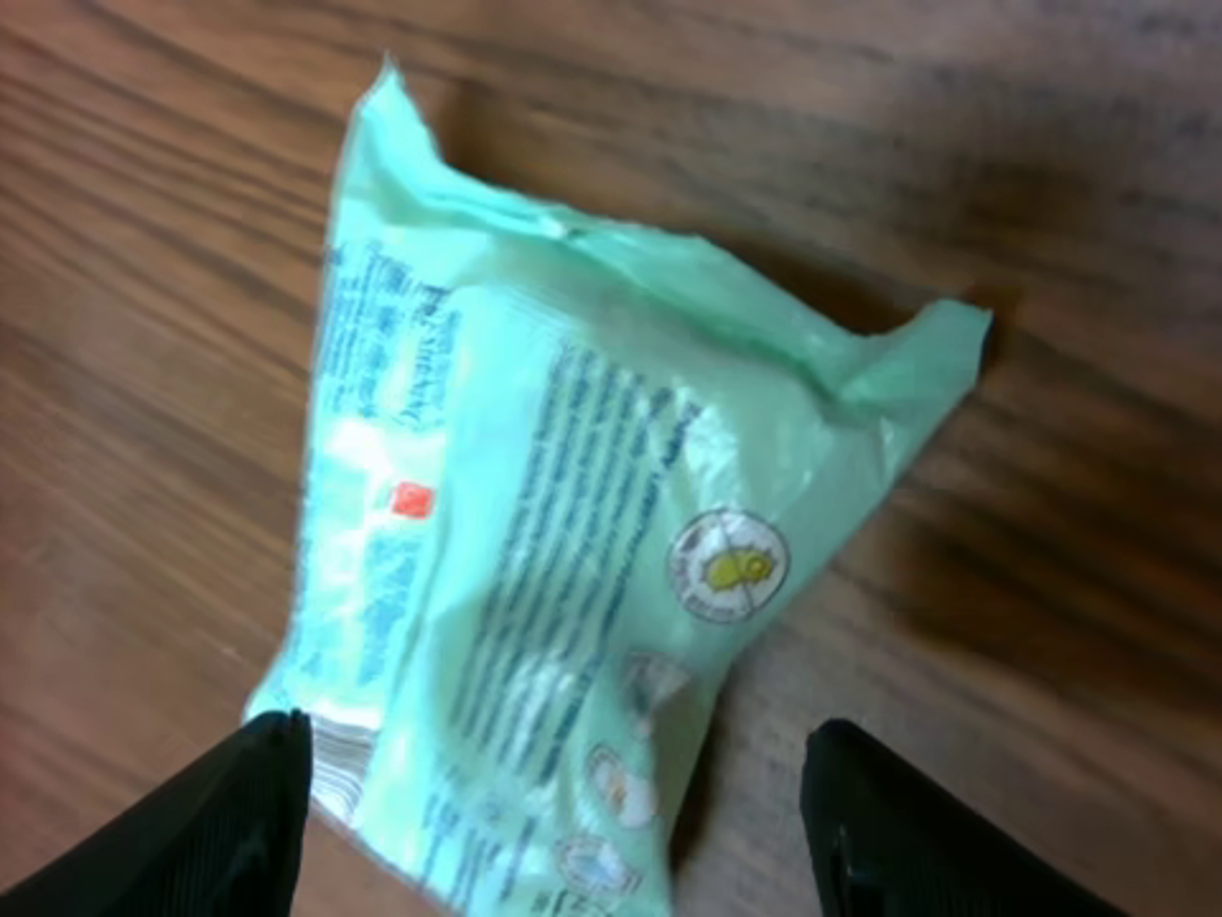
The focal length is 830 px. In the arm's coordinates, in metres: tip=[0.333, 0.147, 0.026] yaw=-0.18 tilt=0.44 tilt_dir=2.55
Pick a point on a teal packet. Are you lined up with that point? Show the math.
Teal packet: pixel (614, 441)
Spot straight below the gripper: (593, 711)
Gap right in the image ~ 0.003 m
Gap up in the image ~ 0.036 m
Image right, in the arm's axes = (cos(yaw), sin(yaw)) = (cos(-0.18), sin(-0.18)) = (0.984, -0.179)
Image up, in the arm's axes = (-sin(yaw), cos(yaw)) = (0.179, 0.984)
Move = gap right * image right + gap up * image up = 0.003 * (0.984, -0.179) + 0.036 * (0.179, 0.984) = (0.009, 0.035) m
Goal = tip + move = (0.333, 0.147) + (0.009, 0.035) = (0.342, 0.182) m
Length of the move = sqrt(0.009**2 + 0.035**2) = 0.036 m
Lined up (within 0.02 m)? 0.036 >= 0.02, so no
